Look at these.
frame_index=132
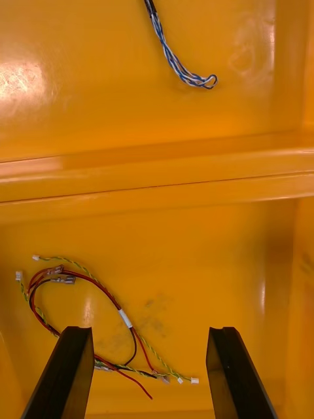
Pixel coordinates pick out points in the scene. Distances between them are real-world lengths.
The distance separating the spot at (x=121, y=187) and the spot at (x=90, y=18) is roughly 12.7cm.
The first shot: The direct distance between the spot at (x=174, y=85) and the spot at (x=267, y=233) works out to 14.7cm.
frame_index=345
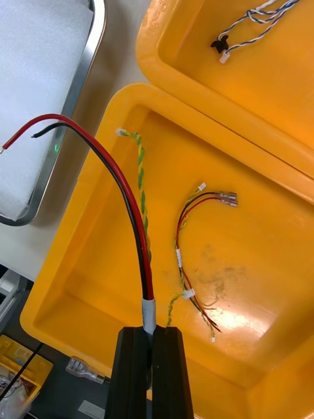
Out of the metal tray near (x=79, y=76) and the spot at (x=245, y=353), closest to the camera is the metal tray near (x=79, y=76).
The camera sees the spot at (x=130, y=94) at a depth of 18.3cm.
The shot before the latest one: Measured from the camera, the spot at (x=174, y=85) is 19.4cm away.
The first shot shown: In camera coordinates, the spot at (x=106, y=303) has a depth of 25.5cm.
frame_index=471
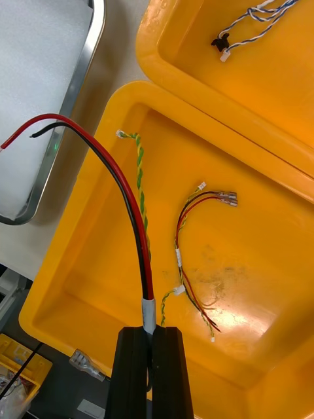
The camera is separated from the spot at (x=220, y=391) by 34.7cm.
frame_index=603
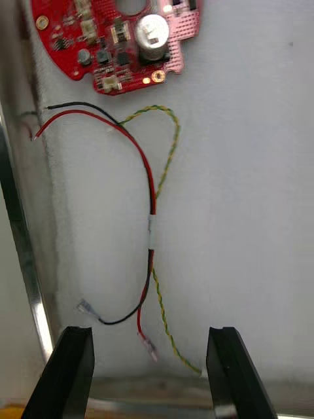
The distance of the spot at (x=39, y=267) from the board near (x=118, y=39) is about 14.4cm.
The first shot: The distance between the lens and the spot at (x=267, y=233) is 22.9cm.
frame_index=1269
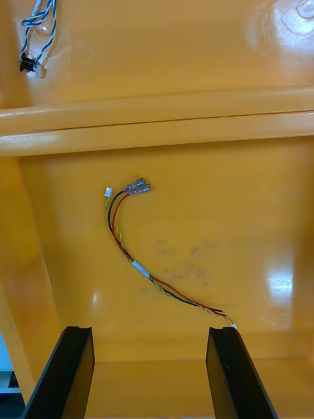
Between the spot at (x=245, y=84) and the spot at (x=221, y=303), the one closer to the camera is the spot at (x=245, y=84).
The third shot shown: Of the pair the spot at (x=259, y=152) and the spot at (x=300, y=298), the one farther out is the spot at (x=300, y=298).
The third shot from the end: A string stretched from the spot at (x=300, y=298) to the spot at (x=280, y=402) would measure 13.3cm.
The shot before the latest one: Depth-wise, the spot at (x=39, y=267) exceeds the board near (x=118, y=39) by 3.0cm.
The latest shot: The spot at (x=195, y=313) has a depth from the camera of 29.5cm.
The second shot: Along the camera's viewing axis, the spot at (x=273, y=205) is 26.0cm out.
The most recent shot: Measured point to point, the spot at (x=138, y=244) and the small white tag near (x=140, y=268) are 2.8cm apart.
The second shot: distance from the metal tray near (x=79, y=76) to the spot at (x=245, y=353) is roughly 37.9cm
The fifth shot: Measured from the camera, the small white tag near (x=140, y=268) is 27.4cm away.
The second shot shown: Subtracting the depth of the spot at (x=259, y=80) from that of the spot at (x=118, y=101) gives -3.5cm.
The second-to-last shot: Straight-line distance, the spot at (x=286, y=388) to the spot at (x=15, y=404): 24.3cm.
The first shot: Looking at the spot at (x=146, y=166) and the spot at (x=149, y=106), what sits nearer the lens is the spot at (x=146, y=166).
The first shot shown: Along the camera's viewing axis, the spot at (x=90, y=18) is 18.1cm out.
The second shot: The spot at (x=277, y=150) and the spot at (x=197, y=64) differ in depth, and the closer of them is the spot at (x=277, y=150).
